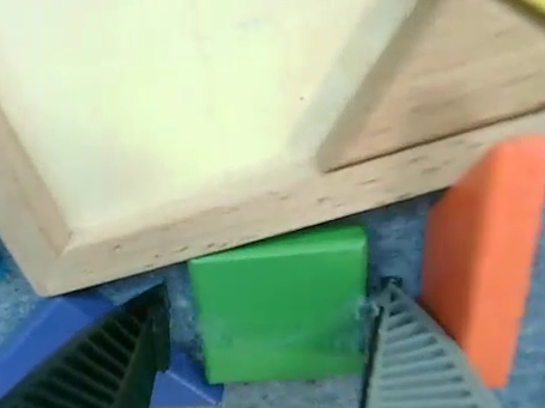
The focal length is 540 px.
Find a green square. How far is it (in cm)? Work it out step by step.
Location: (277, 298)
Opposite edges: (199, 321), (363, 295)
Apparent size = √((363 - 199)² + (321 - 295)²) = 166 px
True size ≈ 3.3 cm
Depth = focal length × true size / apparent size = 540 × 3.3 / 166 = 10.7 cm
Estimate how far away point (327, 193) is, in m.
0.097
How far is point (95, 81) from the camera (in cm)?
9.5
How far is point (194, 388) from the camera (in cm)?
12.0
